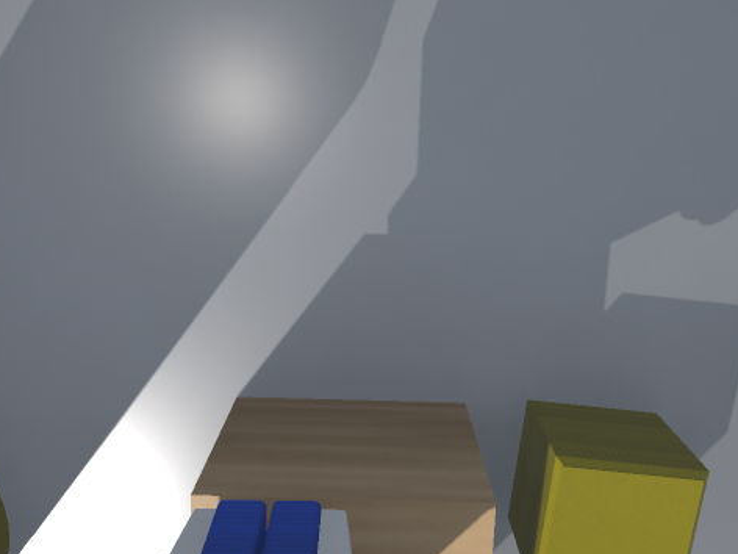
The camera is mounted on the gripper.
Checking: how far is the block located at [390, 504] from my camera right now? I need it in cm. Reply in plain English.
Around 9.7 cm.

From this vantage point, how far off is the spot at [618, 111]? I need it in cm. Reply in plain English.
Depth: 11.8 cm.

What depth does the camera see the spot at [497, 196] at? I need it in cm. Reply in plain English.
The spot at [497, 196] sits about 12.1 cm away.

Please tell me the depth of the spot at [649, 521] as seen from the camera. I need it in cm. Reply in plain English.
Around 10.9 cm.

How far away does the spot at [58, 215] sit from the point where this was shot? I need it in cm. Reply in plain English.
It's about 12.3 cm away.

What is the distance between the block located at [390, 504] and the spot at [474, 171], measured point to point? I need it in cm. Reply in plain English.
approx 5.5 cm

